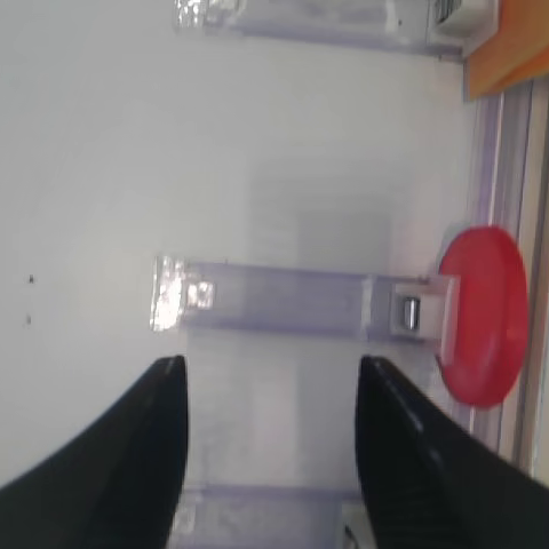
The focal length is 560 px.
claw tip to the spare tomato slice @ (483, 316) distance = 0.148 meters
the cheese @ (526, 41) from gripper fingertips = 0.194 meters
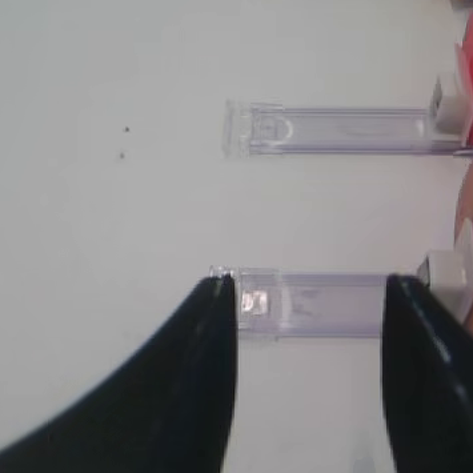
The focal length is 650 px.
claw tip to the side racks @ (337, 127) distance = 0.285 meters
